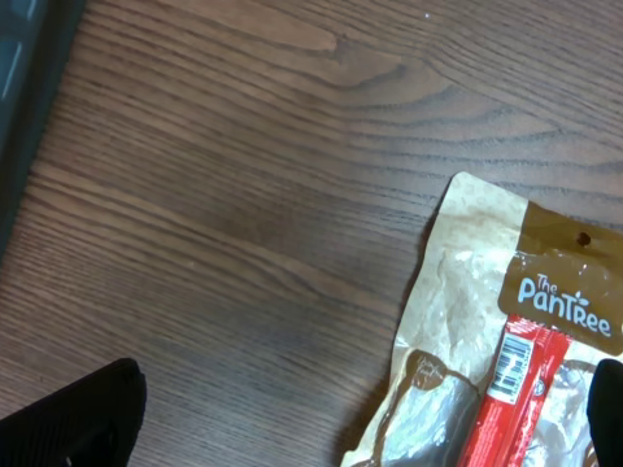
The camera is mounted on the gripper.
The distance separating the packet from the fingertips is 6.1 in.
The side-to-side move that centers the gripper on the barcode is 3.1 in right.
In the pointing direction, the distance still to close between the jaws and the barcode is 3.6 in.
